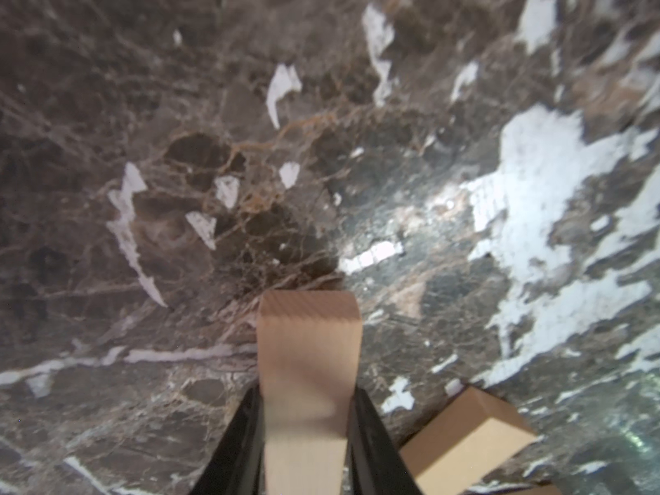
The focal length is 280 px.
which of the spot at pixel column 7, row 140 and the spot at pixel column 540, row 185 does the camera see from farther away Answer: spot at pixel column 540, row 185
Which of the spot at pixel column 334, row 93 and the spot at pixel column 498, row 304 is at the greater distance from the camera? Answer: spot at pixel column 498, row 304
What depth does the camera see the spot at pixel column 237, row 233 at, in cm? Leave out the unit. Answer: 7.8
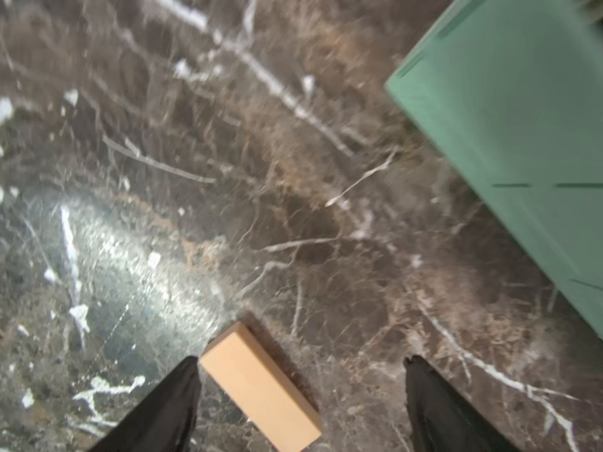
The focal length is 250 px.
which of the spot at pixel column 141, row 330 and the spot at pixel column 484, row 37 does the camera see from farther away Answer: spot at pixel column 141, row 330
Which of the spot at pixel column 342, row 398 and the spot at pixel column 110, row 222 is at the greater distance from the camera? Answer: spot at pixel column 342, row 398
What depth does the camera see the spot at pixel column 368, row 405 at, in cm? Leave out the unit. Answer: 18.4
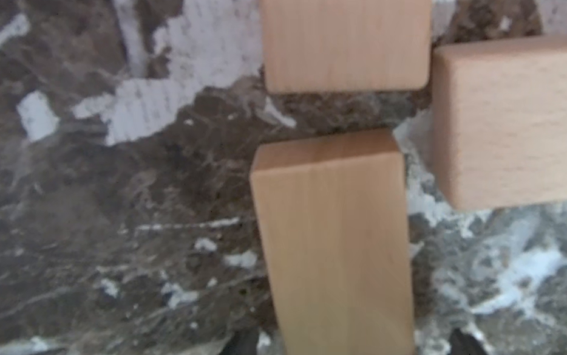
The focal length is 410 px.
What depth does the camera see the spot at pixel column 191, row 90 at, in cm? Leave out the unit. Answer: 8.7
